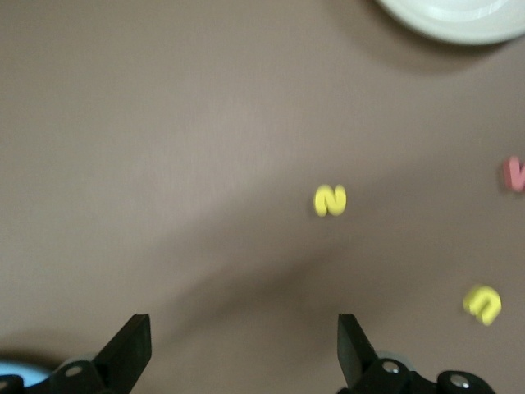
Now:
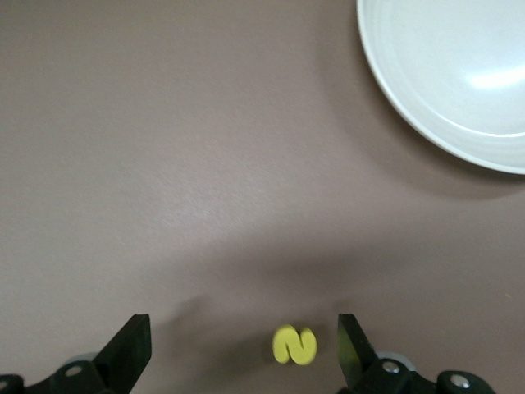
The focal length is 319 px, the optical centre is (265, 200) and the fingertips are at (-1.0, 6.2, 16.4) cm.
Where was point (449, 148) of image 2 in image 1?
[436, 36]
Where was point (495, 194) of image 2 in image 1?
[467, 64]
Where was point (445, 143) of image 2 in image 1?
[432, 31]
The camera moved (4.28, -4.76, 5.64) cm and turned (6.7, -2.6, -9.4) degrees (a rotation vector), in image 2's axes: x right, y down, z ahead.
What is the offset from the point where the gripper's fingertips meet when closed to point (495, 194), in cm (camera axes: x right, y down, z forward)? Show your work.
Same point in image 1: (467, 64)
Lens distortion: small
Corrected for the turn = (467, 64) rotated by (-6.7, 2.6, 9.4) degrees = (497, 138)
Parallax in y = 138 - 194 = -56 px
Pixels from centre = 138 - 200 = -62 px
Depth = (focal length · move down - pixels from centre · move ahead) / parallax = (319 · (-4.76) - (-62) · 5.64) / (-56) = (-1518.44 - (-349.68)) / (-56) = -1168.76 / (-56) = 20.9 cm
Right of the camera ≈ 15.3 cm
Down from the camera ≈ -0.4 cm
Offset = (right, down, depth) - fingertips = (15.3, -0.4, 20.9) - (-1.0, 6.2, 16.4) = (16.3, -6.6, 4.5) cm
If I closed now, would that point be between the fingertips? no
